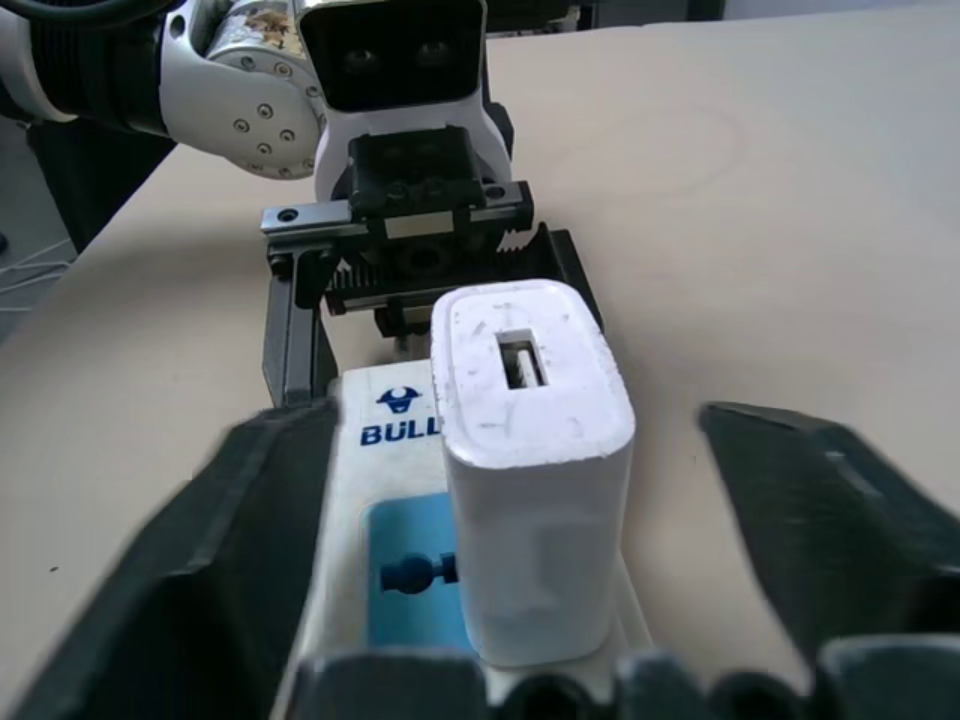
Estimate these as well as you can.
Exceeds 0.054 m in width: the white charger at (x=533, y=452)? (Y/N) N
